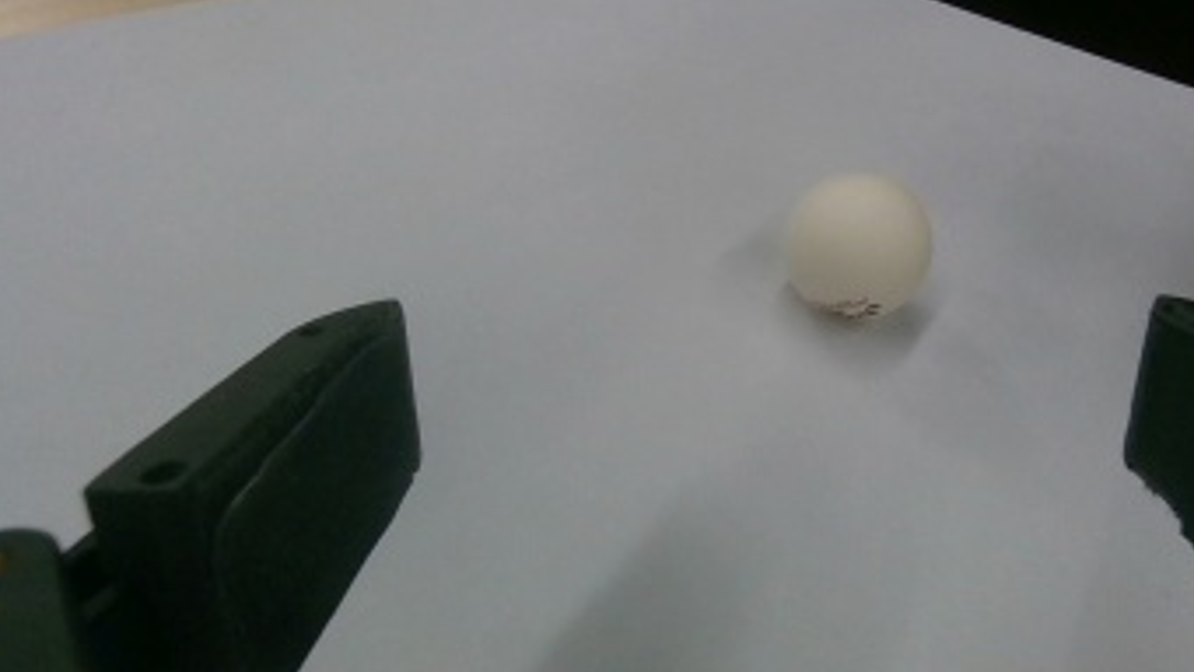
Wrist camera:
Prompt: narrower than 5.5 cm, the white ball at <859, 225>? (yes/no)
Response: yes

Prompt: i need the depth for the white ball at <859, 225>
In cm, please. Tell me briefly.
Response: 19.3 cm, roughly.

